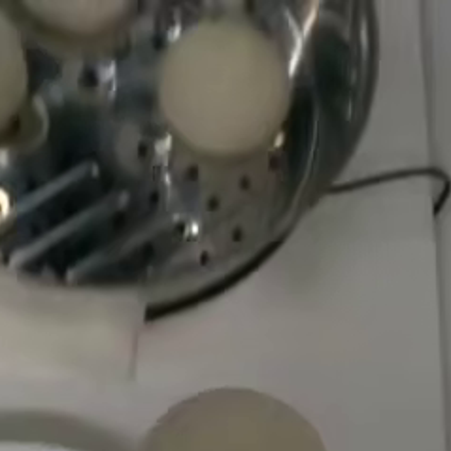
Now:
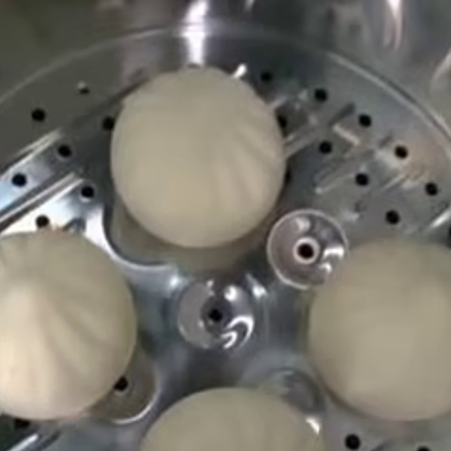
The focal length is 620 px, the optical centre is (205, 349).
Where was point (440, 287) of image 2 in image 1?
[244, 41]
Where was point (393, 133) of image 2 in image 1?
out of view
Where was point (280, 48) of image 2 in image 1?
out of view
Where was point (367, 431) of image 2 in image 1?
[203, 167]
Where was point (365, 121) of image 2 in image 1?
out of view
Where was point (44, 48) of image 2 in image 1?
out of view
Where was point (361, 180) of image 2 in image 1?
out of view
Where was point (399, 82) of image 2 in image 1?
out of view
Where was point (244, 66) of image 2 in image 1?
out of view
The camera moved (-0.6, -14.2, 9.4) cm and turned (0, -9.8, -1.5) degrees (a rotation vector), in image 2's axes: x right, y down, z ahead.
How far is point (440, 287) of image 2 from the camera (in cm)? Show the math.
Same point in image 1: (244, 41)
Lens distortion: small
Without the rotation = (244, 41) rotated by (0, 9.8, 1.5) degrees = (361, 35)
Disparity in y = 35 − 287 = -252 px
Pixels from centre = 35 − 349 = -314 px
Depth = (focal length × move down − pixels from centre × move ahead) ÷ disparity = (620 × (-14.2) − (-314) × 9.4) ÷ (-252) = (-8804 − (-2951.6)) ÷ (-252) = -5852.4 ÷ (-252) = 23.2 cm
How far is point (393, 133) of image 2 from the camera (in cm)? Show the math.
Same point in image 1: out of view, so can't triangulate
Depth ≈ 29.2 cm
